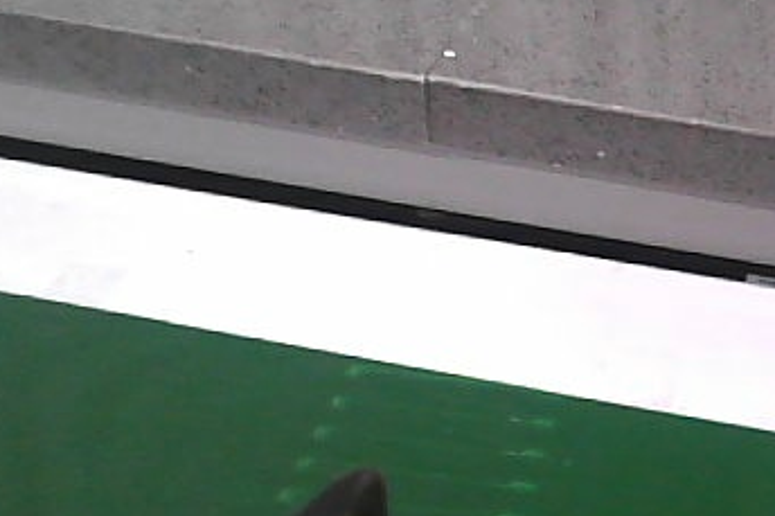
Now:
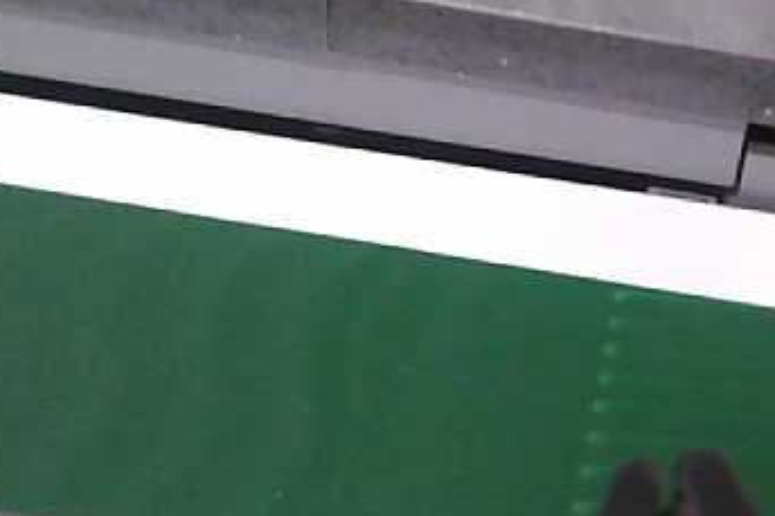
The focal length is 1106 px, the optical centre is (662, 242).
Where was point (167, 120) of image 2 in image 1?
[276, 206]
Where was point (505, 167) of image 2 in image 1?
[599, 253]
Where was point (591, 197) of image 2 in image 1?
[687, 285]
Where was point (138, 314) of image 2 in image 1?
[242, 468]
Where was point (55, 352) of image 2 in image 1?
[162, 515]
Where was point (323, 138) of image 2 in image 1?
[424, 223]
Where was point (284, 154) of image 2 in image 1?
[384, 241]
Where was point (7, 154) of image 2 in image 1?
[119, 247]
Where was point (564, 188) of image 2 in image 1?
[660, 274]
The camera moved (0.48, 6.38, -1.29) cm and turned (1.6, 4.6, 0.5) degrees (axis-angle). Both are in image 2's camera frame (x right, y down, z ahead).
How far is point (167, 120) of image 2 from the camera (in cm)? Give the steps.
Match in image 1: (276, 206)
Lens distortion: small
Corrected for the turn = (276, 206) rotated by (-1.6, -4.6, -0.5) degrees = (173, 240)
Parallax in y = 240 − 120 = 120 px
Pixels from centre = 240 − 242 = -2 px
Depth = (focal length × move down − pixels from centre × move ahead) ÷ parallax = (1106 × 6.38 − (-2) × (-1.29)) ÷ 120 = (7056.28 − 2.58) ÷ 120 = 7053.7 ÷ 120 = 58.8 cm
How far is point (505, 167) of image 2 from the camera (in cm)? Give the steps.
Match in image 1: (599, 253)
Lens distortion: small
Corrected for the turn = (599, 253) rotated by (-1.6, -4.6, -0.5) degrees = (509, 285)
Parallax in y = 285 − 167 = 118 px
Pixels from centre = 285 − 242 = 43 px
Depth = (focal length × move down − pixels from centre × move ahead) ÷ parallax = (1106 × 6.38 − 43 × (-1.29)) ÷ 118 = (7056.28 − (-55.47)) ÷ 118 = 7111.75 ÷ 118 = 60.3 cm
